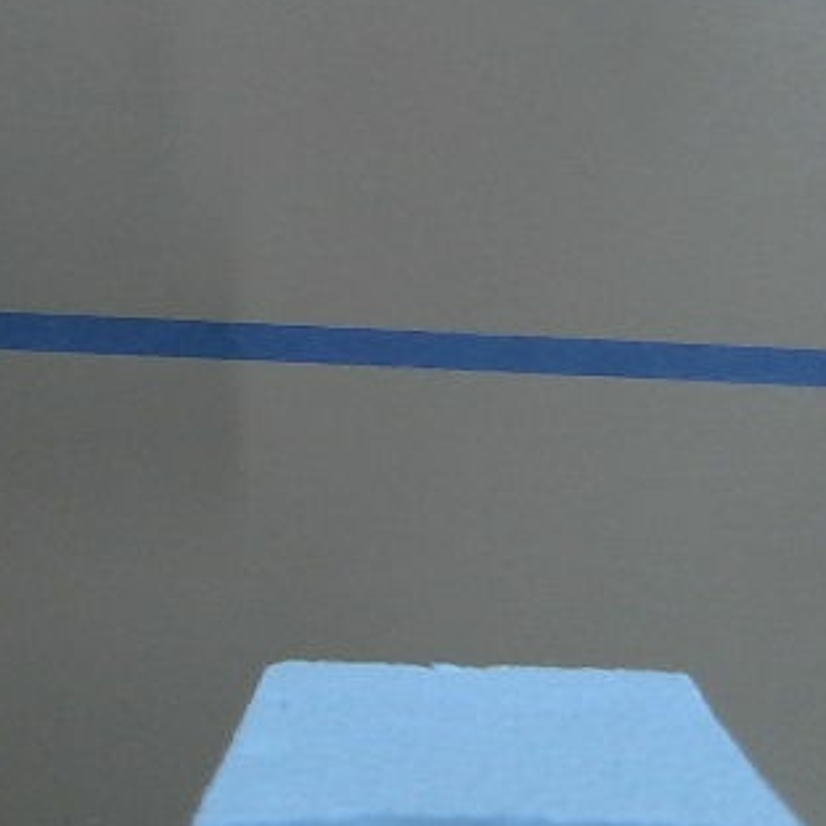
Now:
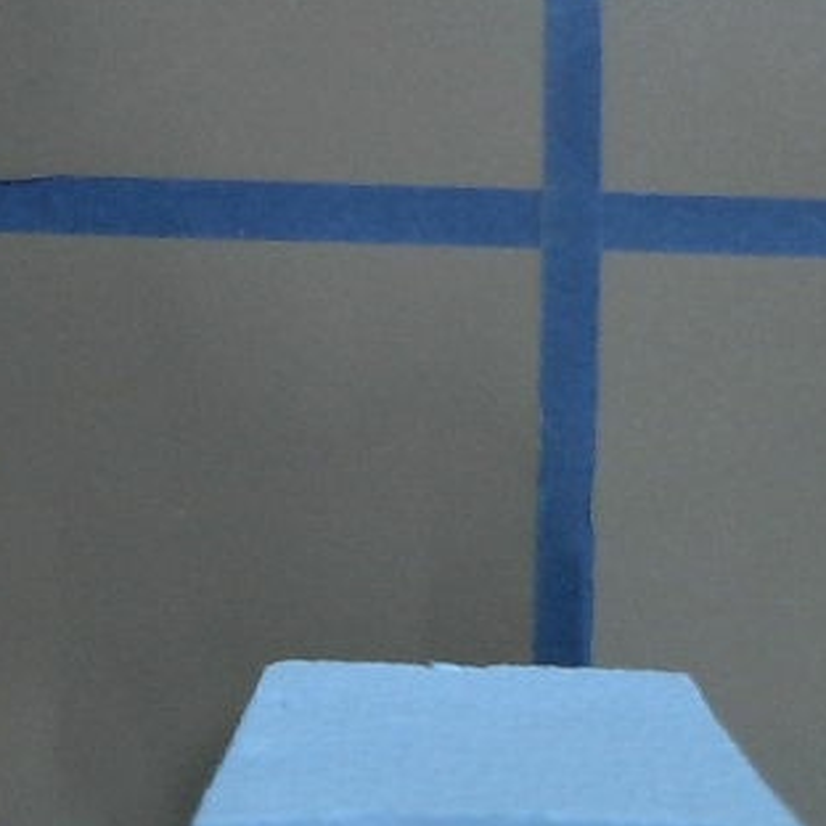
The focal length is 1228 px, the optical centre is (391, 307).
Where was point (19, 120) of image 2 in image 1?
[797, 328]
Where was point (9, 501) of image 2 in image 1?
[798, 564]
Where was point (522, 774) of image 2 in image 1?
moved
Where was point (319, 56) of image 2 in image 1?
out of view
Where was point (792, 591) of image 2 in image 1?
out of view
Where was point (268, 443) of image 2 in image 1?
out of view
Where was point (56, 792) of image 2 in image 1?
out of view
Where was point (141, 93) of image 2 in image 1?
out of view
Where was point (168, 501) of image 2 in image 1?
out of view
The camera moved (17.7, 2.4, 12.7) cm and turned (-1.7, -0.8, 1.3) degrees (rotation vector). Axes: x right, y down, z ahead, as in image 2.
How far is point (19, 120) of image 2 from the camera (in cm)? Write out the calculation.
Same point in image 1: (797, 328)
Lens distortion: small
With the camera's turn undone = (797, 328) rotated by (1.7, 0.8, -1.3) degrees = (816, 282)
Parallax in x = 816 - 19 = 797 px
Pixels from centre = 816 - 391 = 425 px
Depth = (focal length × move right - pixels from centre × move ahead) / parallax = (1228 × 17.7 - 425 × 12.7) / 797 = (21735.6 - 5397.5) / 797 = 16338.1 / 797 = 20.5 cm
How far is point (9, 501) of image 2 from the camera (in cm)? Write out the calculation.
Same point in image 1: (798, 564)
Lens distortion: small
With the camera's turn undone = (798, 564) rotated by (1.7, 0.8, -1.3) degrees = (820, 518)
Parallax in x = 820 - 9 = 811 px
Pixels from centre = 820 - 391 = 429 px
Depth = (focal length × move right - pixels from centre × move ahead) / parallax = (1228 × 17.7 - 429 × 12.7) / 811 = (21735.6 - 5448.3) / 811 = 16287.3 / 811 = 20.1 cm
